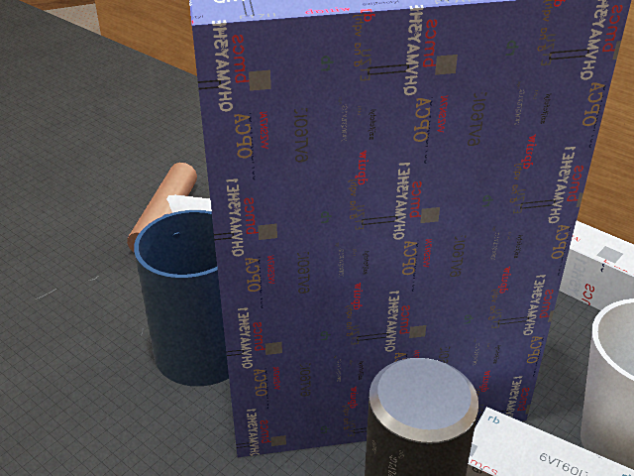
Estimate how far from the lens the mug at pixel x=183, y=297 is. (in m) No need to be exact. Digits only. -> 0.51
Check: the cup at pixel x=633, y=405 nearer than 0.2 m to camera? Write 1 for yes and 0 for no. -> 0
How far are the cup at pixel x=633, y=405 and the mug at pixel x=183, y=297 from each other (m)? No need to be exact. Digits only. -> 0.28
What distance separates the spot at pixel x=257, y=297 from the camera (m)? No need to be exact. Digits only. -> 0.43
Looking at this photo, would you say the spot at pixel x=315, y=350 is nearer to the camera than the spot at pixel x=300, y=113? Write 1 for yes and 0 for no. -> 0
